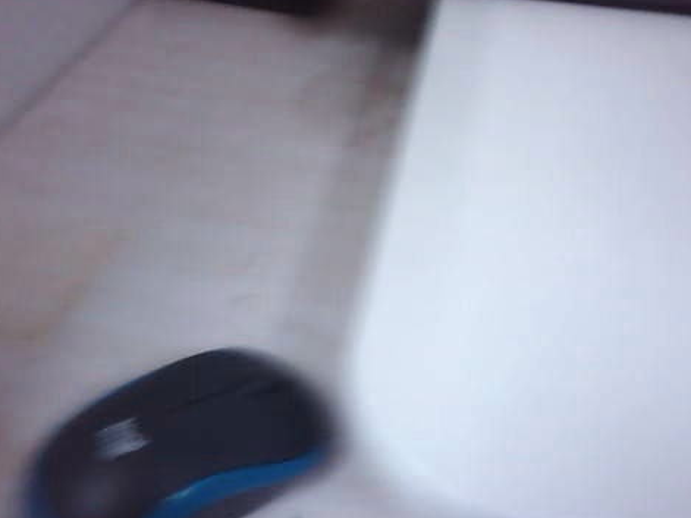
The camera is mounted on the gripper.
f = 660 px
camera-to-point at 5,443 distance	0.224 metres.
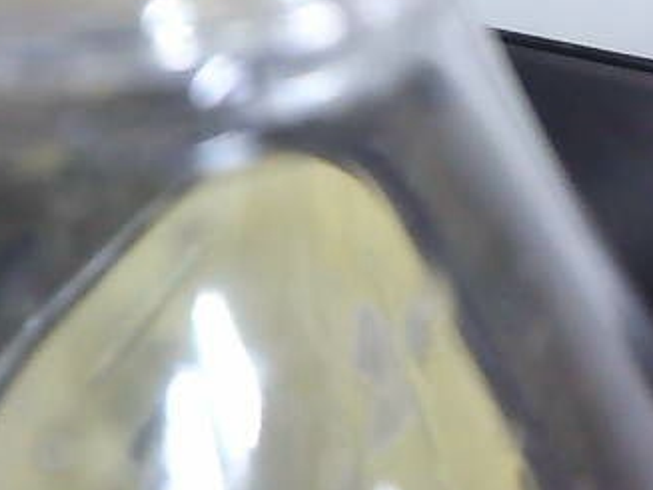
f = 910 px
camera-to-point at 586,437 distance	0.187 metres.
